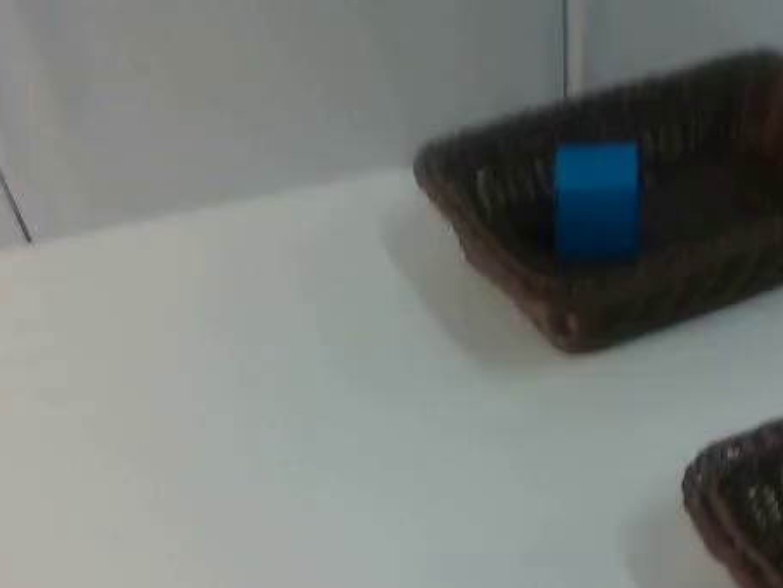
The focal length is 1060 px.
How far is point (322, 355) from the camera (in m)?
0.639
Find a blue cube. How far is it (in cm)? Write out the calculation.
Position in the image: (595, 173)
Opposite edges: (594, 145), (598, 259)
Apparent span = sqrt((598 - 594)**2 + (259 - 145)**2) = 114 px
True span ~ 7.0 cm
Distance = focal length * true span / apparent span = 1060 * 7.0 / 114 = 65.1 cm
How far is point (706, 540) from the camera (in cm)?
44.8
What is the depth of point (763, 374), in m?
0.605
